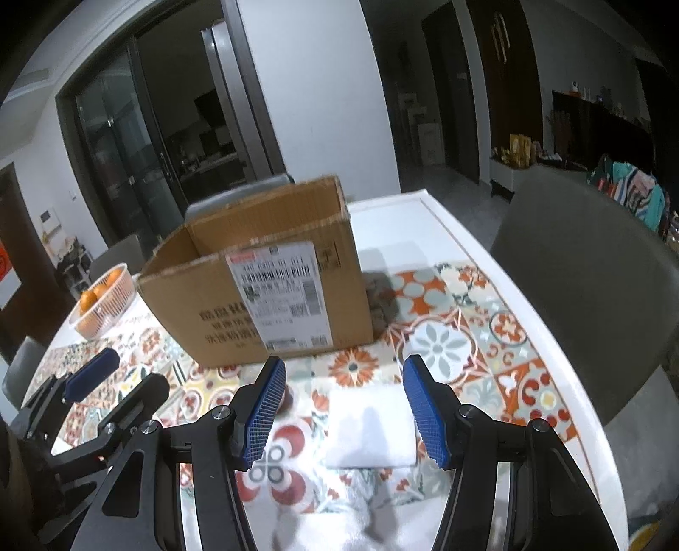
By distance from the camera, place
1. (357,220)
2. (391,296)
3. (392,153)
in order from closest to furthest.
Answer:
1. (391,296)
2. (357,220)
3. (392,153)

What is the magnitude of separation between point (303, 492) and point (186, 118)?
3988 mm

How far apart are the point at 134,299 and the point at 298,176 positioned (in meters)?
1.043

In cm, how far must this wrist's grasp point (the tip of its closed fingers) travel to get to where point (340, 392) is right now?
12.8

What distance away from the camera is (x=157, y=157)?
3.831 ft

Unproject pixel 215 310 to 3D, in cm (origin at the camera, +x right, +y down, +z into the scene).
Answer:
(-12.3, 1.8, 23.0)

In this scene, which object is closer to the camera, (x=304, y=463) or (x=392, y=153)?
(x=304, y=463)

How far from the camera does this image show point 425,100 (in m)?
2.623

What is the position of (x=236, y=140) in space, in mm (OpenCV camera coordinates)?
(-661, -940, 1323)

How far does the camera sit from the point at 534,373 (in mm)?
200

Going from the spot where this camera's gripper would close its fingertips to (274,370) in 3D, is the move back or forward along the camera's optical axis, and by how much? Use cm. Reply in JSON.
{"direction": "back", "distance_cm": 2.2}

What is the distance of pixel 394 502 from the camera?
0.503ft

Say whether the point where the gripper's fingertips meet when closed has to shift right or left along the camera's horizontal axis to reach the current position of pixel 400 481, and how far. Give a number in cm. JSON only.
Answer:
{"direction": "right", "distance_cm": 4.5}

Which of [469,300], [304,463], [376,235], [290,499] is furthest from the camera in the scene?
[376,235]

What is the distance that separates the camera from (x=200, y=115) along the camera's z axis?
2515 millimetres

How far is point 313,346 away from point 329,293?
75 mm

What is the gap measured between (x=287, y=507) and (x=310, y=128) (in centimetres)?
139.6

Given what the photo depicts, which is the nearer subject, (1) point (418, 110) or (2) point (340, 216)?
(2) point (340, 216)

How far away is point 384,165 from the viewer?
4.179ft

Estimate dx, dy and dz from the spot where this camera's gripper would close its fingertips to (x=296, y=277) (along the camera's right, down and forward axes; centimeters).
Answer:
(-3.9, -4.8, 8.4)

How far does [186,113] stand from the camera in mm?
2420

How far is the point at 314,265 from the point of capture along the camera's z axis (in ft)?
0.678

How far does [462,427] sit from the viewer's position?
0.069 meters

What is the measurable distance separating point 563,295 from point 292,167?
1.322m

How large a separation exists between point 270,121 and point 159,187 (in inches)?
35.23

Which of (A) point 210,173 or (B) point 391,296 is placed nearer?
(B) point 391,296

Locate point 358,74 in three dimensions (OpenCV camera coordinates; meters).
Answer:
(0.072, -1.058, 0.944)
